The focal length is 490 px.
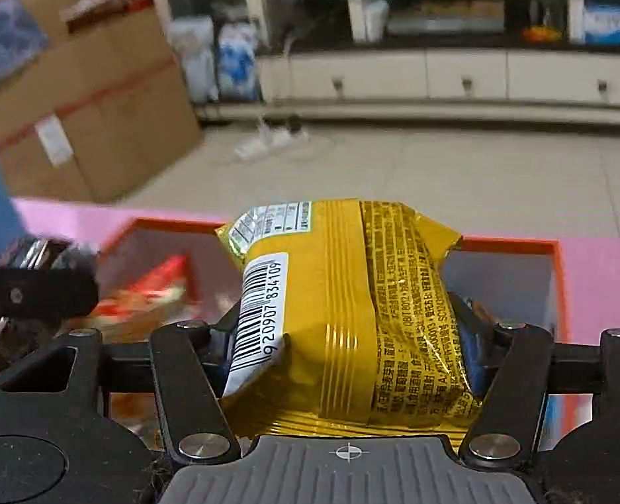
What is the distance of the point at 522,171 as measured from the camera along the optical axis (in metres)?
1.20

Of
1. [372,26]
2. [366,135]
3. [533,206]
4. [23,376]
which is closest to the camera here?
[23,376]

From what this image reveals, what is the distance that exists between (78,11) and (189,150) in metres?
0.79

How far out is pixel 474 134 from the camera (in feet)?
4.59

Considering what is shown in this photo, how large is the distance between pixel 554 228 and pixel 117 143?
50.33 inches

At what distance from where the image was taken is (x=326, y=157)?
1.45 m

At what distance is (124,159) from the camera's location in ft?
4.91

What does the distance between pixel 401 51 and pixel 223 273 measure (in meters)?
1.22

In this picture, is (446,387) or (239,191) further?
(239,191)

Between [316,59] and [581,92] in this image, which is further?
[316,59]

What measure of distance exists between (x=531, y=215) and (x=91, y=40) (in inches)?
52.90

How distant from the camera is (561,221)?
1.02 m

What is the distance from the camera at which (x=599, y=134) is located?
127.2cm

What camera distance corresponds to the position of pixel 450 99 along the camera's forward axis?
137.5 centimetres

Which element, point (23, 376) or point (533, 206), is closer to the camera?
point (23, 376)

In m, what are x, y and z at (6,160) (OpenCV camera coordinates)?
(-0.896, -0.234, 1.238)

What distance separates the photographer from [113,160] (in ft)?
4.82

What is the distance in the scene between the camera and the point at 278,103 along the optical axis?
160.4 cm

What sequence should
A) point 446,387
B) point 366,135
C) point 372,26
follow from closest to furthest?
1. point 446,387
2. point 372,26
3. point 366,135

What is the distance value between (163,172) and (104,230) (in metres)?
1.10

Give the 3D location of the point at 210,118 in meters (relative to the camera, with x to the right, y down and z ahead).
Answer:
(-0.373, -0.482, 1.751)

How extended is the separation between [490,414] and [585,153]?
54.85 inches

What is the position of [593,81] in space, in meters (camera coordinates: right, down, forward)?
(0.791, -0.462, 1.162)
